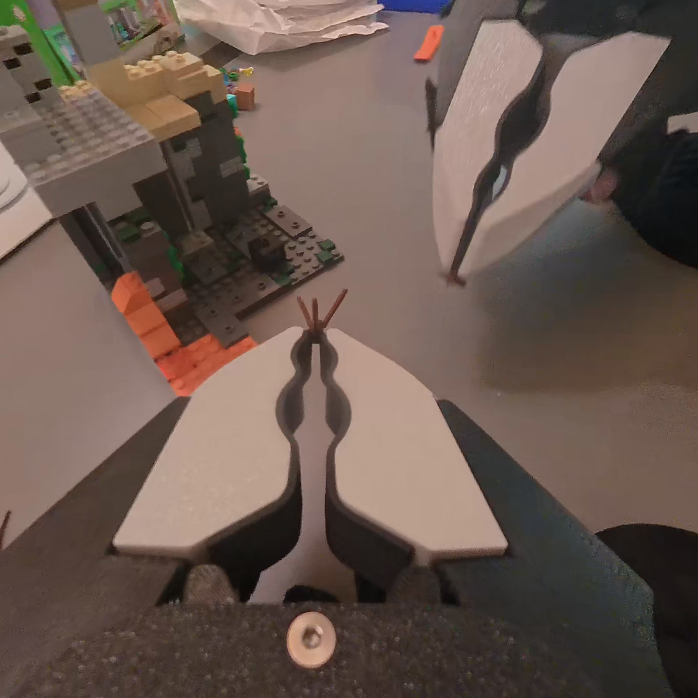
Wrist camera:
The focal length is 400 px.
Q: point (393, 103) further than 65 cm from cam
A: No.
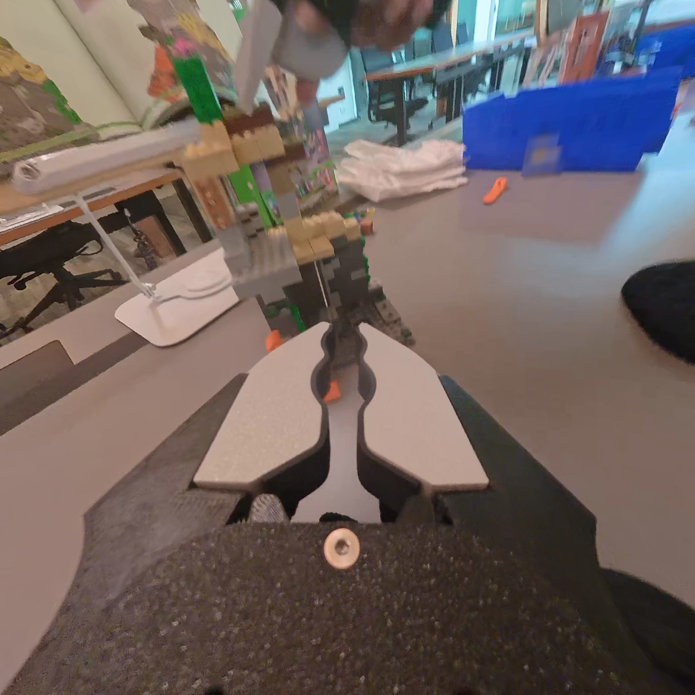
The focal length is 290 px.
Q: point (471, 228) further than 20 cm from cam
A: Yes.
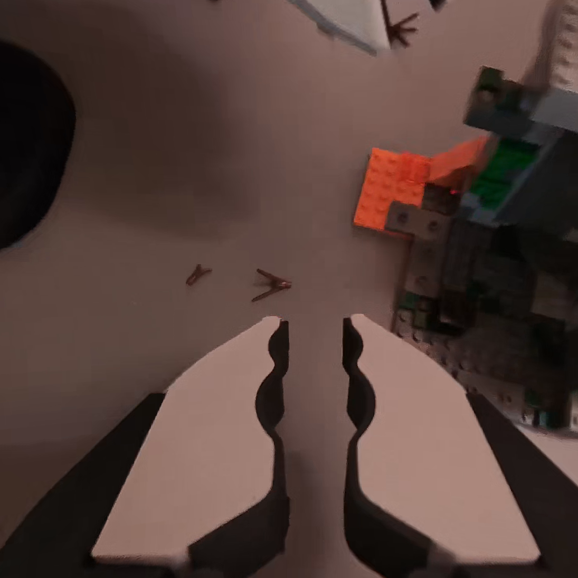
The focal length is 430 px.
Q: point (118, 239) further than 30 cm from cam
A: No.
